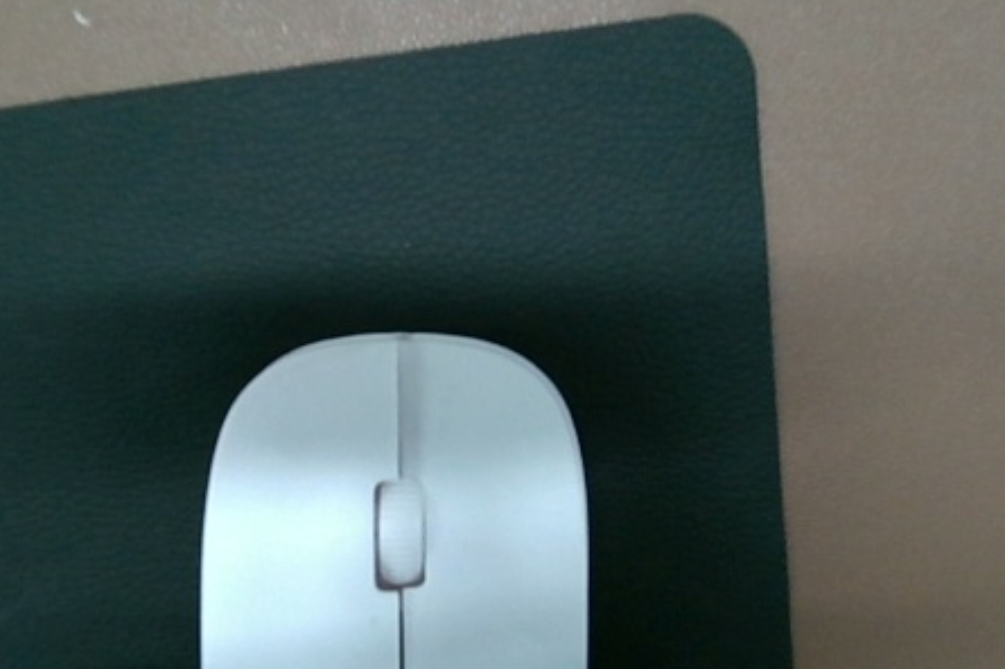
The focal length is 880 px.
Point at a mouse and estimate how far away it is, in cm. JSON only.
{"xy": [396, 586], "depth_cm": 13.1}
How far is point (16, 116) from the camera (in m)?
0.14
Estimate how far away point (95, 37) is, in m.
0.14
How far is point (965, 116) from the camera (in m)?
0.14
